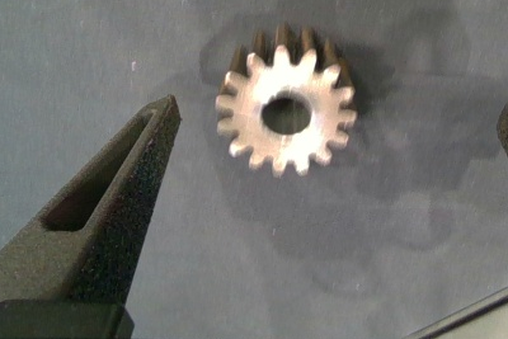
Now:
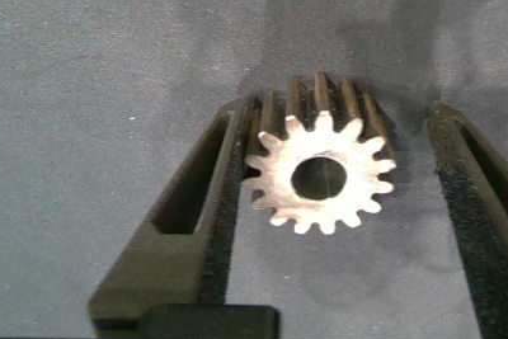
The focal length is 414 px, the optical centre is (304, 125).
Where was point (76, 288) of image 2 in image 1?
hidden
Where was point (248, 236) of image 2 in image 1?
[235, 200]
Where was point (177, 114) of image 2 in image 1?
[175, 68]
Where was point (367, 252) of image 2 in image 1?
[351, 223]
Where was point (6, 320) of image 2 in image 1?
out of view
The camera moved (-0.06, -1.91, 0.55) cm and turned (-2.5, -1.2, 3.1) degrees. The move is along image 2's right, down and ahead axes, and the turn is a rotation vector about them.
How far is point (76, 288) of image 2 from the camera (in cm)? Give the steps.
In image 1: hidden, so can't triangulate
Estimated depth ≈ 17.2 cm
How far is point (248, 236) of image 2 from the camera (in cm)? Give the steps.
In image 1: (235, 200)
Lens distortion: small
Without the rotation = (235, 200) rotated by (2.5, 1.2, -3.1) degrees = (248, 185)
Disparity in y = 185 − 236 = -51 px
Pixels from centre = 185 − 125 = 60 px
Depth = (focal length × move down − pixels from centre × move ahead) / disparity = (414 × (-1.91) − 60 × 0.55) / (-51) = (-790.74 − 33) / (-51) = -823.74 / (-51) = 16.2 cm
